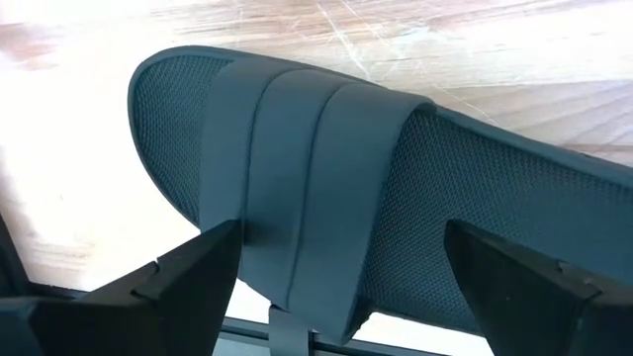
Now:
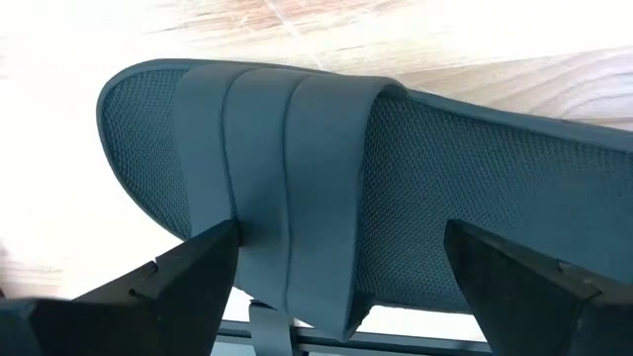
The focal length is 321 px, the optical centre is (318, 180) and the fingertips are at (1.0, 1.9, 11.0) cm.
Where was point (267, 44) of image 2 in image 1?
[315, 49]
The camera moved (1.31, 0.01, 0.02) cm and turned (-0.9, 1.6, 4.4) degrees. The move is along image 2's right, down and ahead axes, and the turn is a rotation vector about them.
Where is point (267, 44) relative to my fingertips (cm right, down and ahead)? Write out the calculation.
Same point in image 1: (315, 49)
Lens distortion: small
Without the rotation = (315, 49) rotated by (0.9, -1.6, -4.4) degrees = (296, 44)
Disparity in x = 296 - 267 = 29 px
Pixels from centre = 296 - 318 = -22 px
Depth = (focal length · move right - pixels from centre · move ahead) / disparity = (321 · 1.31 - (-22) · 0.02) / 29 = (420.51 - (-0.44)) / 29 = 420.95 / 29 = 14.5 cm
Right of the camera = (x - centre x) · depth / focal length = (267 - 318) · 14.5 / 321 = -2.3 cm
Down from the camera = (y - centre y) · depth / focal length = (44 - 180) · 14.5 / 321 = -6.1 cm
From the fingertips = (right, down, depth) - fingertips = (-2.3, -6.1, 14.5) - (1.0, 1.9, 11.0) = (-3.3, -8.0, 3.5) cm
Would the fingertips close on that exact spot? no
